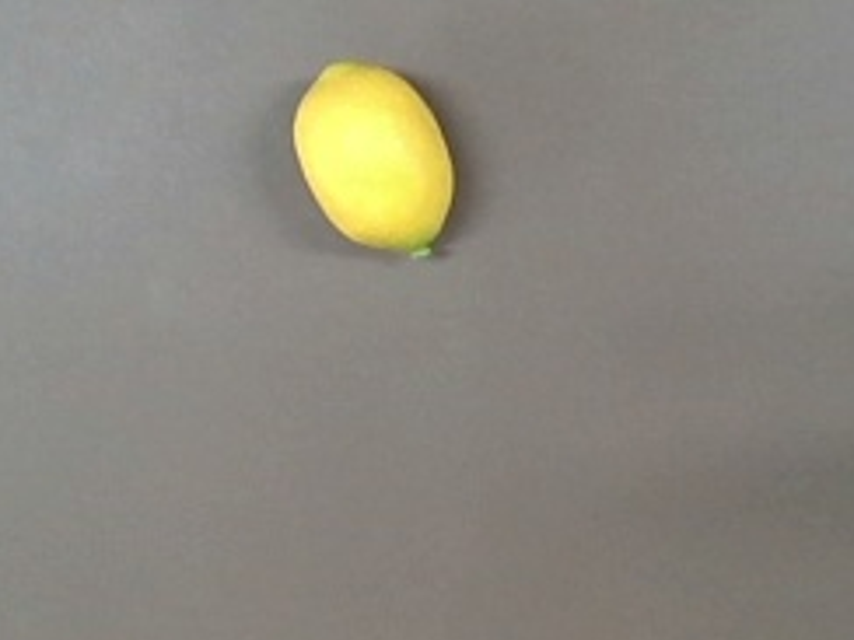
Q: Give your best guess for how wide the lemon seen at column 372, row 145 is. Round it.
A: 7 centimeters.
